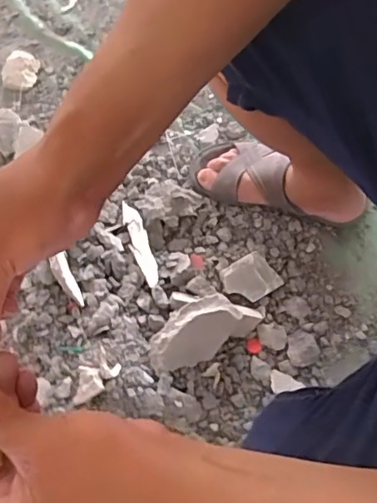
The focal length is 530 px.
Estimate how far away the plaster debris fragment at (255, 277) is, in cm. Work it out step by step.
Edges: (226, 294), (270, 266)
True size ~ 7.3 cm
Size in pixels = sqrt((270 - 226)**2 + (294 - 266)**2) = 52 px
Depth = focal length * true size / size in pixels = 530 * 7.3 / 52 = 74.4 cm
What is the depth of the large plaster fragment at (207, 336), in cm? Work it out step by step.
Edges: (155, 370), (247, 307)
True size ~ 14.7 cm
Size in pixels = sqrt((247 - 155)**2 + (370 - 307)**2) = 112 px
Depth = focal length * true size / size in pixels = 530 * 14.7 / 112 = 69.6 cm
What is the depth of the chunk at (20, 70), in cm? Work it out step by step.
Edges: (20, 49), (20, 91)
True size ~ 7.3 cm
Size in pixels = 91 - 49 = 42 px
Depth = focal length * true size / size in pixels = 530 * 7.3 / 42 = 92.1 cm
